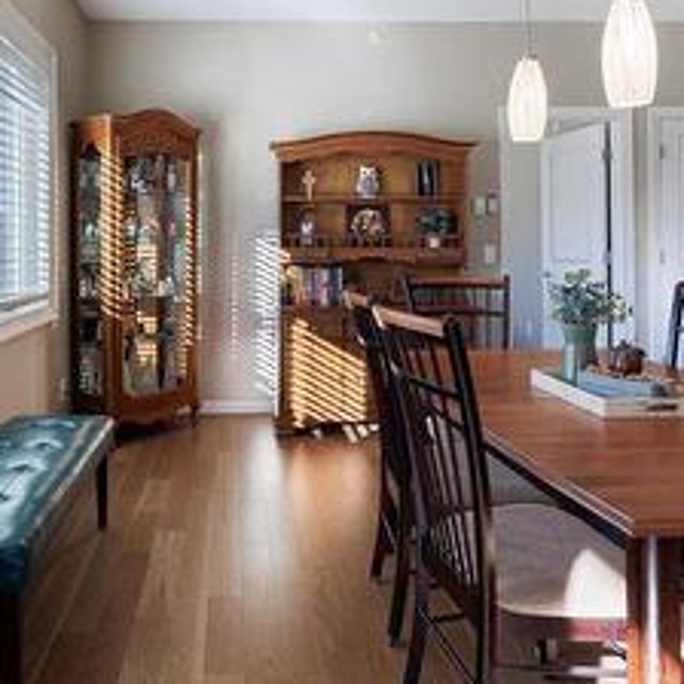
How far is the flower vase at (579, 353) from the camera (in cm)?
225.4
